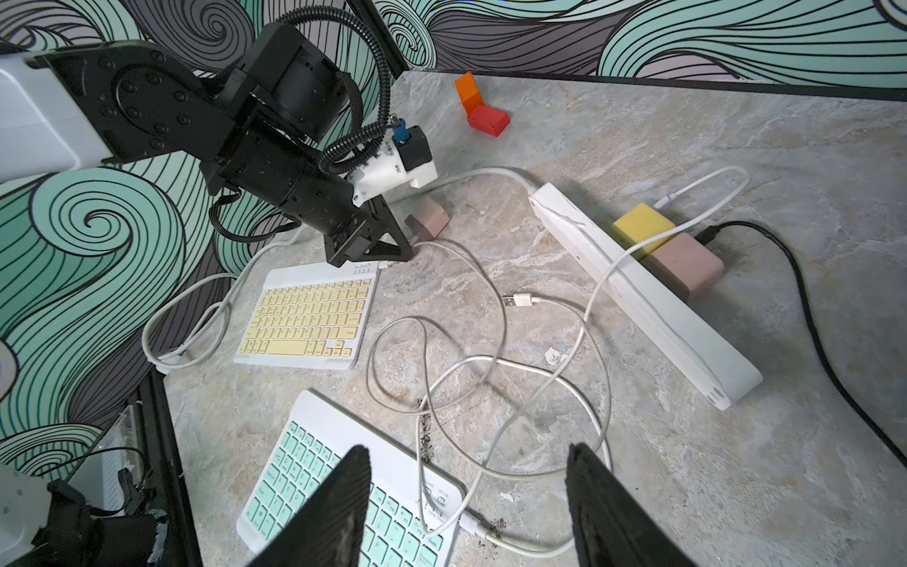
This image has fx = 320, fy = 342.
- Suppose the yellow keyboard seen at (310, 315) gets flicked horizontally so it leaves the picture as soon as possible. Does it go right or left?
- Left.
- Were the photo reflected across its vertical midline, where would the mint-green keyboard seen at (294, 457) end up, right or left?
- Right.
- Moving the yellow keyboard seen at (310, 315) which way, left or right, would make it less off-centre in the picture?
- Right.
- Which edge of the white power strip, left or right as the camera sees it, should a person grab to hold it at the end nearest the gripper?
- Left.
- Suppose the planner mirrors the frame horizontally. Which side, left or right, holds the white power strip?
- Left.
- Sharing only one half of the picture, right or left, which half would mostly leave out the mint-green keyboard seen at (294, 457)?
- Right.
